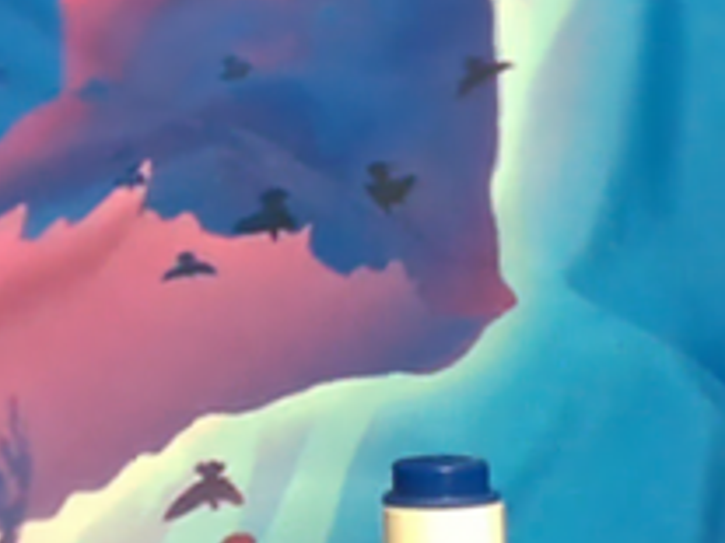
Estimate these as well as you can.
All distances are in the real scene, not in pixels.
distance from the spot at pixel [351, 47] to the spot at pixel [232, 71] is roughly 1.5 inches
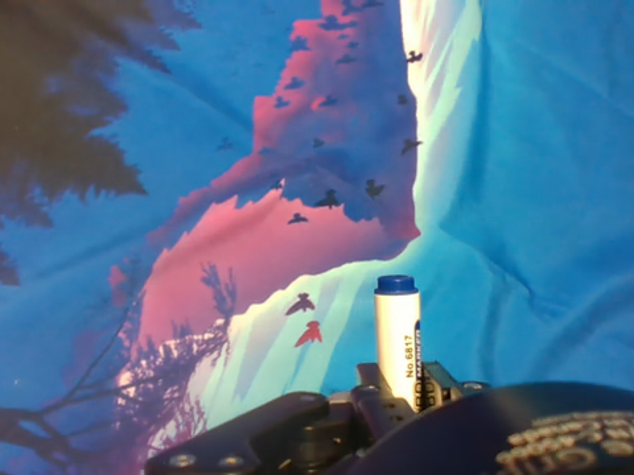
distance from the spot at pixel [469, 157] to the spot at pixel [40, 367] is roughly 12.9 inches
